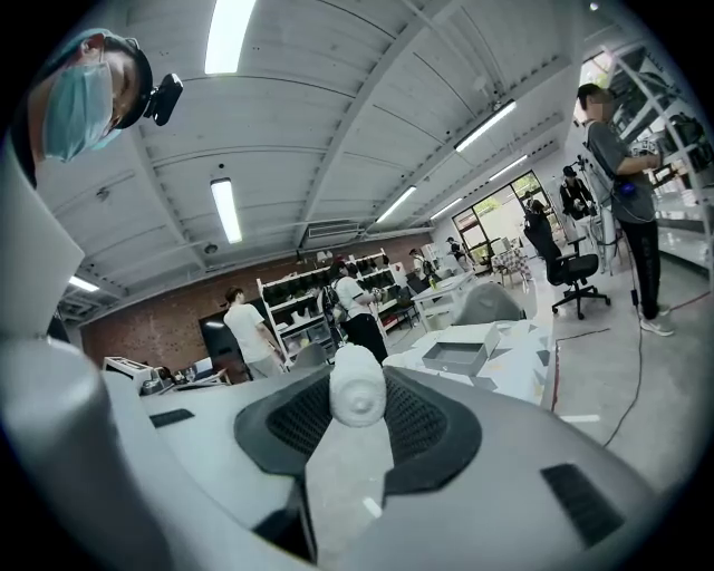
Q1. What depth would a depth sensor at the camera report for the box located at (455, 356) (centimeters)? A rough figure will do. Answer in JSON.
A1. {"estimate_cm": 66}

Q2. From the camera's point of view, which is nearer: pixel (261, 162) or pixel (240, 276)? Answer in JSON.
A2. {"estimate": "pixel (261, 162)"}

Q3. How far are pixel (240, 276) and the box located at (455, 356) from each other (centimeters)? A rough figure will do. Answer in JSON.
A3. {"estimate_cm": 380}

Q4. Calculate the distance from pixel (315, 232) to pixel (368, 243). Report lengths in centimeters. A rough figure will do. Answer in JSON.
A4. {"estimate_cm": 189}

